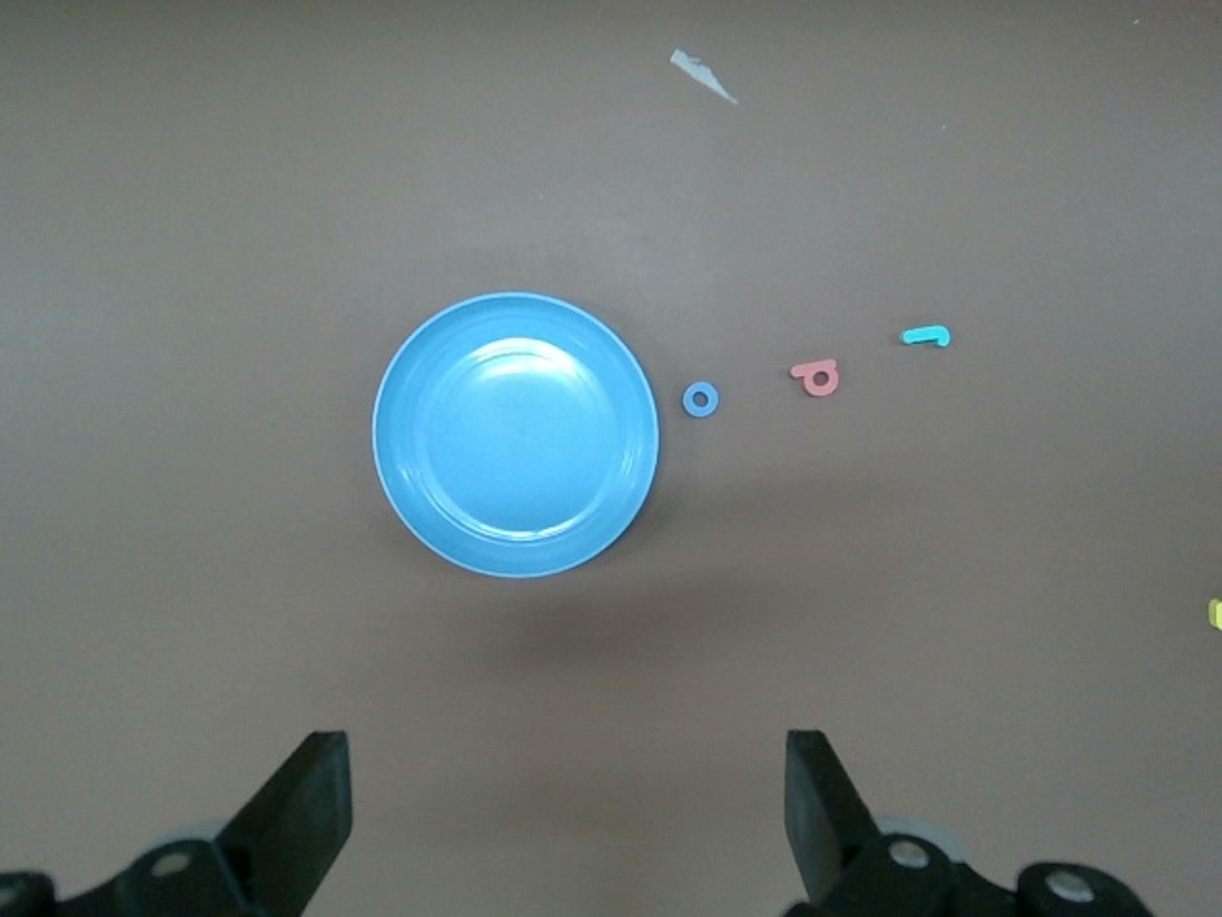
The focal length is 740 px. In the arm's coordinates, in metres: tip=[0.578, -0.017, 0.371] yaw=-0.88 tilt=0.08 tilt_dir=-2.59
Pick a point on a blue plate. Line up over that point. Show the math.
Blue plate: pixel (516, 415)
Spot straight below the gripper: (608, 467)
Offset right in the picture ≈ -0.065 m
Offset up in the picture ≈ 0.038 m
Picture right, in the arm's axes = (cos(yaw), sin(yaw)) = (cos(-0.88), sin(-0.88)) = (0.637, -0.771)
Picture up, in the arm's axes = (-sin(yaw), cos(yaw)) = (0.771, 0.637)
Move = offset right × picture right + offset up × picture up = -0.065 × (0.637, -0.771) + 0.038 × (0.771, 0.637) = (-0.012, 0.074) m
Target = tip + move = (0.578, -0.017) + (-0.012, 0.074) = (0.566, 0.057) m
Length of the move = √((-0.012)² + 0.074²) = 0.075 m
Lined up to begin with (within 0.02 m)? 0.075 ≥ 0.02, so no
